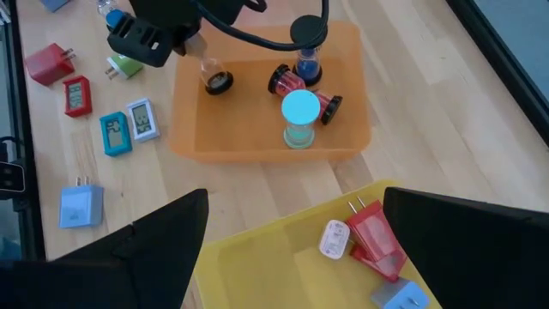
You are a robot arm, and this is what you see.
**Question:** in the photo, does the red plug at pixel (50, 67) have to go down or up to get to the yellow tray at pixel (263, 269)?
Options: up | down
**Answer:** down

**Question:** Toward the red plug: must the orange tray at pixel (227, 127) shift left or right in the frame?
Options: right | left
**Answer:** left

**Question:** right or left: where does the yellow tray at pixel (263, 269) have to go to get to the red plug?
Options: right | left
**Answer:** left

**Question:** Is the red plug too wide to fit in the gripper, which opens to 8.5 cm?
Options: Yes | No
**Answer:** No

